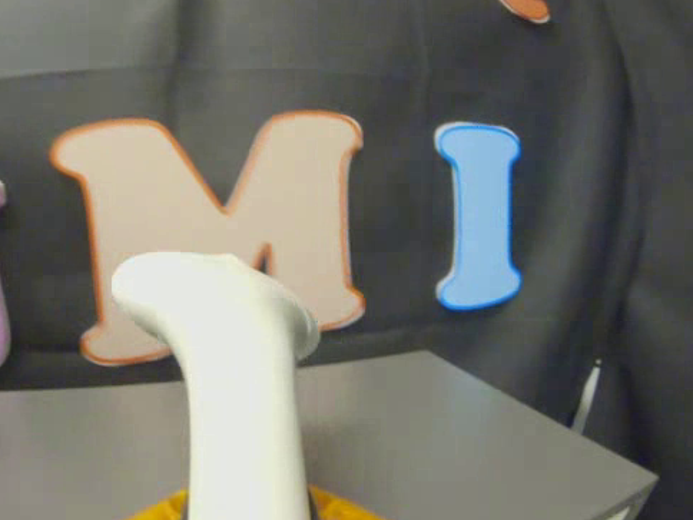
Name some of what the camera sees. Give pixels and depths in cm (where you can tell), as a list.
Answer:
- grey table [464, 444]: 29.7 cm
- white garment steamer [238, 444]

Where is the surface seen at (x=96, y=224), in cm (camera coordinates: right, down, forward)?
(-27.6, -5.2, 47.2)

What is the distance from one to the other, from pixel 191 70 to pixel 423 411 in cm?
48.6

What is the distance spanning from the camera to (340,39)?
0.567 meters

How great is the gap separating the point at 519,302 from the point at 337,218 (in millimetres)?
349

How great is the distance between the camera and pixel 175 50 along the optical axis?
1.590 ft

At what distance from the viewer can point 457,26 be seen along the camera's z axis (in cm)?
64.4

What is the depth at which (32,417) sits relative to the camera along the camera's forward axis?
1.054 ft

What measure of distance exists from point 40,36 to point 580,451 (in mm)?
703

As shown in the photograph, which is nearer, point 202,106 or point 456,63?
point 202,106

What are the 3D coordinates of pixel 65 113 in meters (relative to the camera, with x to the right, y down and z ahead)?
(-0.305, -0.200, 0.437)

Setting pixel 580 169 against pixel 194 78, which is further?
pixel 580 169

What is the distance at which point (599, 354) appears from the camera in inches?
34.83

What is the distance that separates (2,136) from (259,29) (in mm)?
345

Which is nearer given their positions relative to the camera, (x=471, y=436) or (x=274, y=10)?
(x=471, y=436)

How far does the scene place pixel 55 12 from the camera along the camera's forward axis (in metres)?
0.413

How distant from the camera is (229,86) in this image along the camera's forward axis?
51.6 cm

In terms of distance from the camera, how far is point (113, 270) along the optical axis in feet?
1.604
